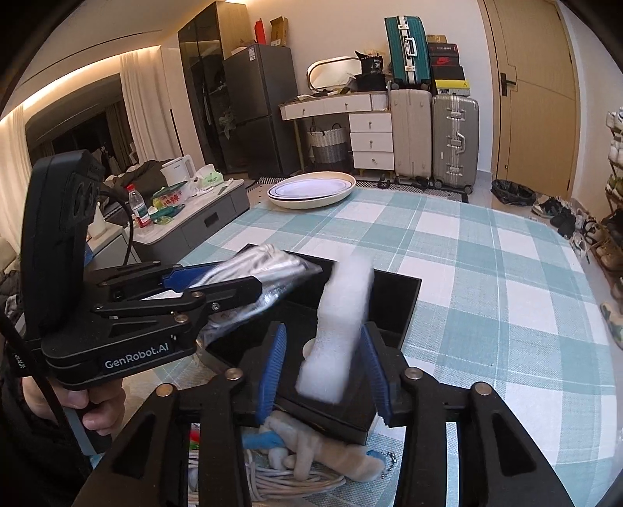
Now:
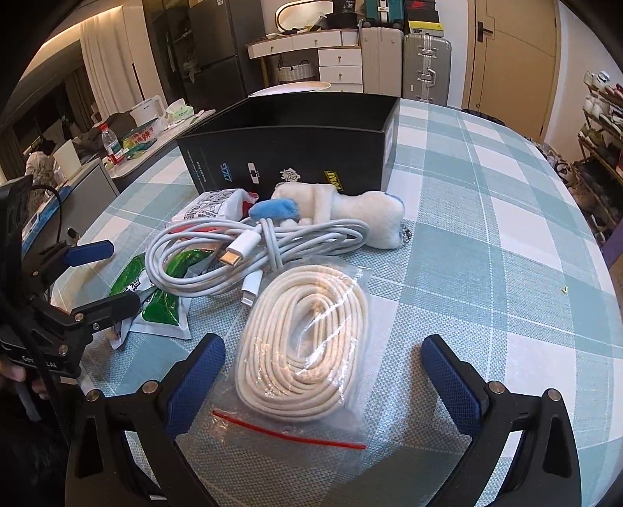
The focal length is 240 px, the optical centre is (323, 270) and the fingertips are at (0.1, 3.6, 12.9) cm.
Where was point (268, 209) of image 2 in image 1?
[258, 443]
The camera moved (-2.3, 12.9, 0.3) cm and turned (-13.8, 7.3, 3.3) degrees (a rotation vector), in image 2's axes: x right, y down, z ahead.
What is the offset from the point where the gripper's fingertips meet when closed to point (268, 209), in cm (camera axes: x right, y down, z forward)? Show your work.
Same point in image 1: (258, 443)
Lens distortion: too large to triangulate
Depth by eye ≈ 14.8 cm
Right of the camera ≈ -3.5 cm
Down from the camera ≈ -3.9 cm
Offset = (right, down, depth) − fingertips = (-3.5, -3.9, 14.8) − (0.1, 3.6, 12.9) = (-3.6, -7.5, 1.9) cm
Between the fingers? no
